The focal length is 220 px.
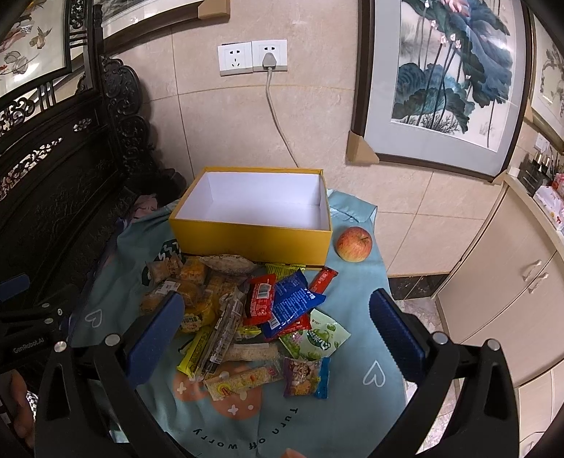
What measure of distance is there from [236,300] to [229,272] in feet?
0.313

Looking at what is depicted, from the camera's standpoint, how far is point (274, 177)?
22.38 inches

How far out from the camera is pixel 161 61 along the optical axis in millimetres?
401

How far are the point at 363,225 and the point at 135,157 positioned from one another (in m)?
0.670

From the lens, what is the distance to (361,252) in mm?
435

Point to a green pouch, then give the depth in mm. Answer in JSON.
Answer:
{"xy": [317, 338], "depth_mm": 336}

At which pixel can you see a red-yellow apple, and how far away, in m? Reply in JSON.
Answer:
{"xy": [354, 244], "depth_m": 0.437}

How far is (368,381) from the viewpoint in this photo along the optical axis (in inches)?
11.34

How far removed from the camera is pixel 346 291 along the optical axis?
0.425 metres

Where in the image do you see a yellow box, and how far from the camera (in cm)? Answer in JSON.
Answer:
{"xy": [251, 238], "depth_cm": 41.1}

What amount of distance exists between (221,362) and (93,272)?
0.389 metres

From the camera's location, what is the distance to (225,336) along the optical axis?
0.305m

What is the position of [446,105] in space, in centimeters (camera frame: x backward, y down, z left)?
(-41.9, -34.0, -46.0)

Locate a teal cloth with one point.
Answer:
(346,419)

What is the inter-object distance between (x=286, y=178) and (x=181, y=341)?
1.473 feet

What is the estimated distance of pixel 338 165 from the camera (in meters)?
0.623

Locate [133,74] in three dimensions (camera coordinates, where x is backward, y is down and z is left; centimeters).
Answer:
(-35.3, -37.7, 36.0)

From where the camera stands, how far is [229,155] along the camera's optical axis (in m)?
0.614

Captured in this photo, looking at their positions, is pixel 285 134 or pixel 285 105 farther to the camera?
pixel 285 134

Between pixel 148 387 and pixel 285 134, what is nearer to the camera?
pixel 148 387

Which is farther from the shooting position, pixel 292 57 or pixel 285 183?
pixel 285 183
